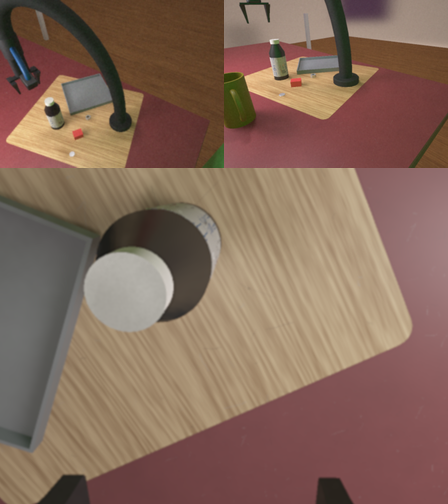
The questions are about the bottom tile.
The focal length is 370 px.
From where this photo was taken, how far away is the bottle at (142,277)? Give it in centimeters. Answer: About 14 cm
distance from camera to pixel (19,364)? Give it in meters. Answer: About 0.31 m
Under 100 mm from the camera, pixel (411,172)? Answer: No
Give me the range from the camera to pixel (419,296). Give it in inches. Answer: About 11 in
